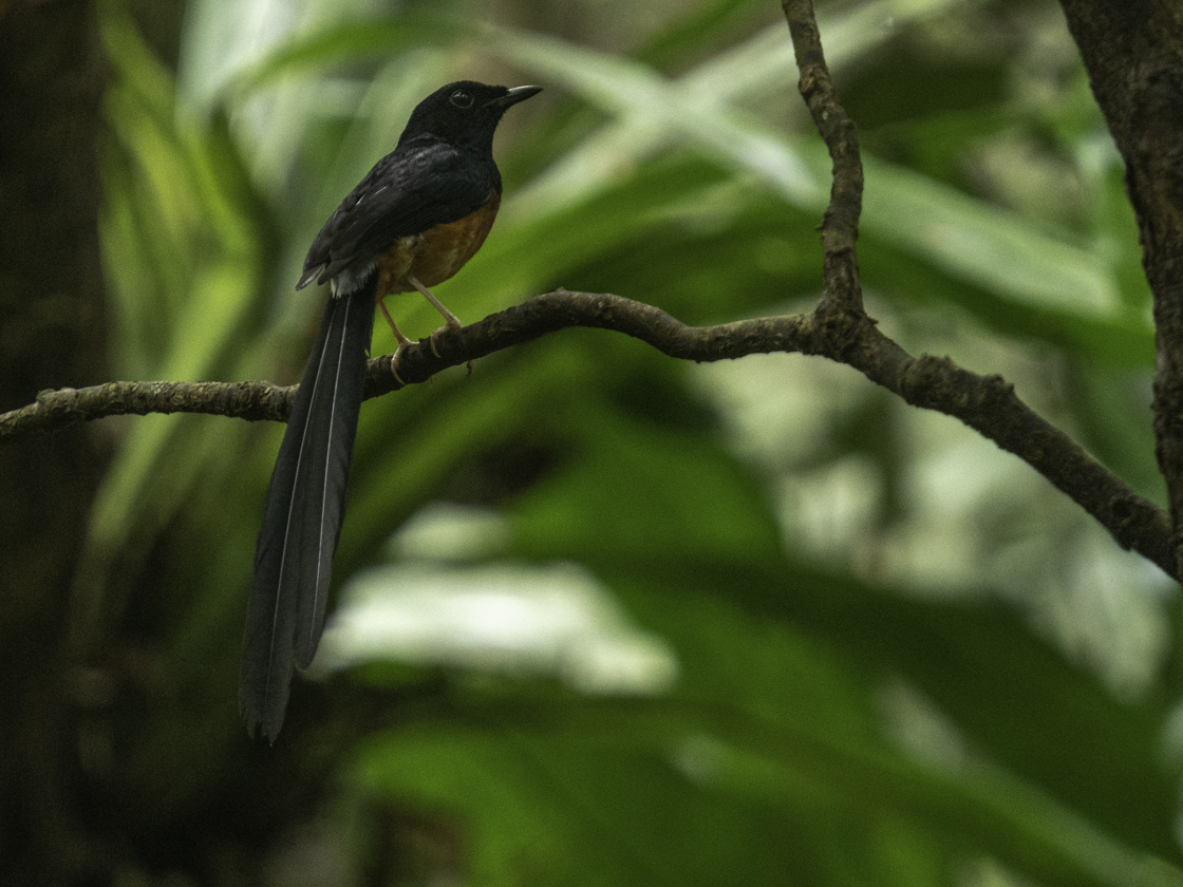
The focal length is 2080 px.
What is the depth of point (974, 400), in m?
0.671
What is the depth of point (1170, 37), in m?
0.732
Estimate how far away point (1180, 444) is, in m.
0.721
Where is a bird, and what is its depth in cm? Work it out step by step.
Location: (321, 420)
Edge pixels: (244, 721), (464, 81)
Span in pixels = √((464 - 244)² + (721 - 81)²) = 677 px
Physical span ≈ 23.0 cm
Depth = focal length · physical span / span in pixels = 2080 · 23.0 / 677 = 70.7 cm
